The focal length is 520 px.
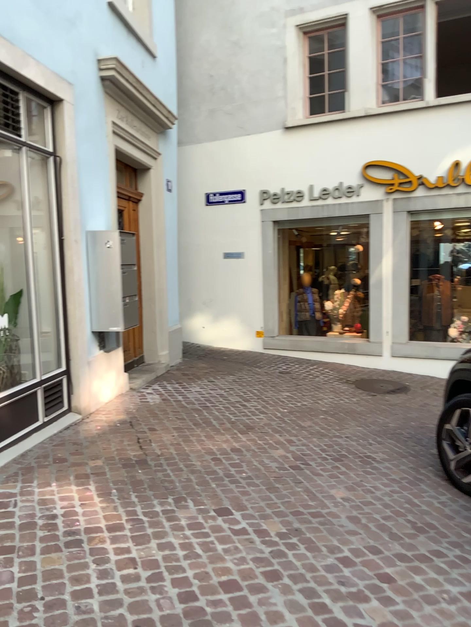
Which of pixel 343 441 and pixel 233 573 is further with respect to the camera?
pixel 343 441

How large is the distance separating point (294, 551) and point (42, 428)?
2303mm

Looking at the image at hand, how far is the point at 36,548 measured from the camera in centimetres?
245

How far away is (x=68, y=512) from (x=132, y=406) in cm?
209

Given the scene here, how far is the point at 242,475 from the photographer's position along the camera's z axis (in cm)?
350

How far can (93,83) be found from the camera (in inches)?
193

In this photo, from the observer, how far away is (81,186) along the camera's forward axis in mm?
4613

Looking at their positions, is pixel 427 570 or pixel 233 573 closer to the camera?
pixel 233 573

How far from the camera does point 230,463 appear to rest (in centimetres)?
371

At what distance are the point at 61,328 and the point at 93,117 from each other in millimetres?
2037

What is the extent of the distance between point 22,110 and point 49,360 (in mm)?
2021

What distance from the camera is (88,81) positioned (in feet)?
15.7

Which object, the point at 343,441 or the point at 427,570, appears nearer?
the point at 427,570

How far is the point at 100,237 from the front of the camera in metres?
4.74

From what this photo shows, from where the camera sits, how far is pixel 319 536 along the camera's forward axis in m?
2.80

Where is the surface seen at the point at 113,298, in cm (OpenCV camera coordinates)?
(-115, -12, 482)

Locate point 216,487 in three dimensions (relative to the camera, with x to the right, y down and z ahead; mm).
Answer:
(-130, 1107, 3270)

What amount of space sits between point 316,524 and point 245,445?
48.6 inches

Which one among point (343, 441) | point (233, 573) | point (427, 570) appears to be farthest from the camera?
point (343, 441)

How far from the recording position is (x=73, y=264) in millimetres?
4469

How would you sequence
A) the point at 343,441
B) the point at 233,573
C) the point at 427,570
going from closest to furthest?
the point at 233,573
the point at 427,570
the point at 343,441

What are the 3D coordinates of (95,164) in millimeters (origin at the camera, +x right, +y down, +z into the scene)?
(-1341, -1407, 4953)

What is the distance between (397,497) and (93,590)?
2059 millimetres
